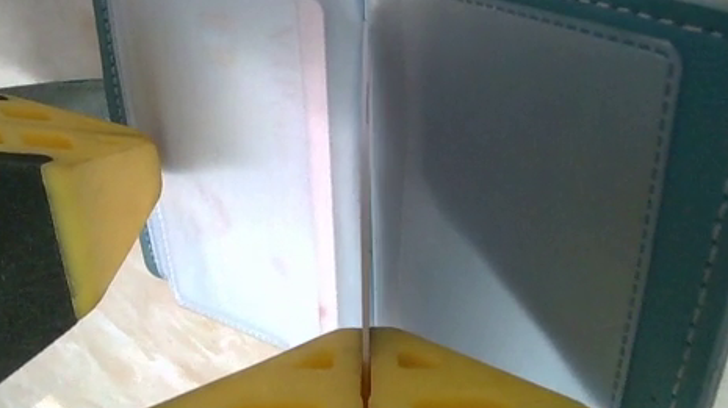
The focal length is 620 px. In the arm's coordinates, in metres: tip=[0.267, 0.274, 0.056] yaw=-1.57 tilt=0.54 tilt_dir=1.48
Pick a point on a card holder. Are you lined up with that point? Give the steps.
Card holder: pixel (717, 213)
Spot straight below the gripper: (464, 238)
Gap right in the picture ~ 0.041 m
Gap up in the picture ~ 0.018 m
Picture right, in the arm's axes = (cos(yaw), sin(yaw)) = (cos(-1.57), sin(-1.57)) = (0.001, -1.000)
Picture up, in the arm's axes = (-sin(yaw), cos(yaw)) = (1.000, 0.001)
Move = gap right * picture right + gap up * picture up = 0.041 * (0.001, -1.000) + 0.018 * (1.000, 0.001) = (0.018, -0.041) m
Target = tip + move = (0.267, 0.274) + (0.018, -0.041) = (0.285, 0.233) m
Length of the move = sqrt(0.018**2 + (-0.041)**2) = 0.045 m
Lined up (within 0.02 m)? 0.045 >= 0.02, so no
